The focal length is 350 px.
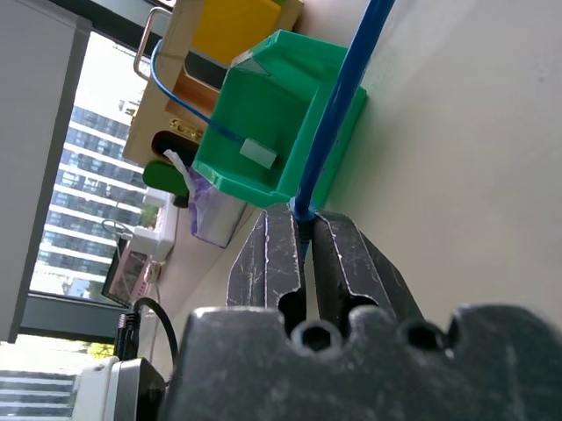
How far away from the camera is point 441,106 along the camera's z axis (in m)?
0.187

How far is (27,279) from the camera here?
947 mm

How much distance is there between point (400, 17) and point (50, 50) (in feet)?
2.862

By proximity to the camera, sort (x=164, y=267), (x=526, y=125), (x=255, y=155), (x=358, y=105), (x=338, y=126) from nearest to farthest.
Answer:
(x=338, y=126), (x=526, y=125), (x=358, y=105), (x=255, y=155), (x=164, y=267)

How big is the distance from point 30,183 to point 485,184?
1.037 meters

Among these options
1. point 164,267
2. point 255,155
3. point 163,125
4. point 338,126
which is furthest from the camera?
point 164,267

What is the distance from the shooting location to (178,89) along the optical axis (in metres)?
0.381

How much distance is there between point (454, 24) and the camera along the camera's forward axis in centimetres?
19.4

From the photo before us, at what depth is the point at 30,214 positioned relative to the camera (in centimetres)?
90.7

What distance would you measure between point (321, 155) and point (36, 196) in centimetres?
103.9

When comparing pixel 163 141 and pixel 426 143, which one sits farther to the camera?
pixel 163 141

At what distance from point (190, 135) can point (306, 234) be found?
0.380 metres

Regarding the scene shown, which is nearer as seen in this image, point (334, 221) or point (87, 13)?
point (334, 221)

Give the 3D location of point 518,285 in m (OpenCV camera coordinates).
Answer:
(0.092, 0.028, 0.131)

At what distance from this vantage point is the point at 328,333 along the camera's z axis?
57 millimetres

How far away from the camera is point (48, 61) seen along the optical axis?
32.05 inches

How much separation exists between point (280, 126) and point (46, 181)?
2.680ft

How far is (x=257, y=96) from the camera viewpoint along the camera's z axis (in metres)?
0.347

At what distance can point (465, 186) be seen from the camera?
0.531ft

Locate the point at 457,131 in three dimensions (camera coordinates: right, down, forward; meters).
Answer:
(0.091, -0.040, 0.173)

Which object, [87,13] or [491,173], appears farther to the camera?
[87,13]

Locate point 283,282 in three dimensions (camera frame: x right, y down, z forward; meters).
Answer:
(0.001, 0.013, 0.063)
